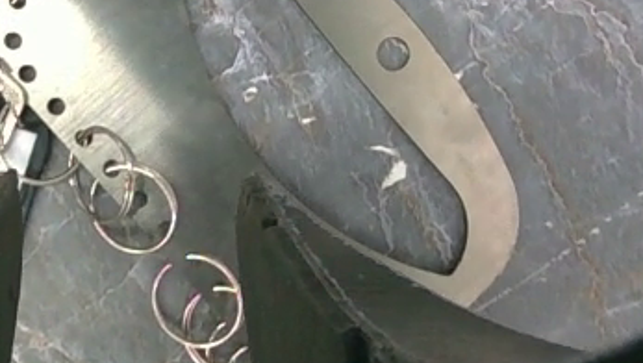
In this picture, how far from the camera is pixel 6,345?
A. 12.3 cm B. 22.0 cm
A
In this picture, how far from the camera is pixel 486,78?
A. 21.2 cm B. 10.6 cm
A
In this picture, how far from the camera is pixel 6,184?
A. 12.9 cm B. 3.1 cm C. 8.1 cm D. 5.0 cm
A
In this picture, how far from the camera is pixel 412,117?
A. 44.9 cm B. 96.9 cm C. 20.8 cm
C
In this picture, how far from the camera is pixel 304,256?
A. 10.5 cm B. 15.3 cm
A
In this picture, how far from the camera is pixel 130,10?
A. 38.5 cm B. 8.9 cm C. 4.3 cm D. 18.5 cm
D
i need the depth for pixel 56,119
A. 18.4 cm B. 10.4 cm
A
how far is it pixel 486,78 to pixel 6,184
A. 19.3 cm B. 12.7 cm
B
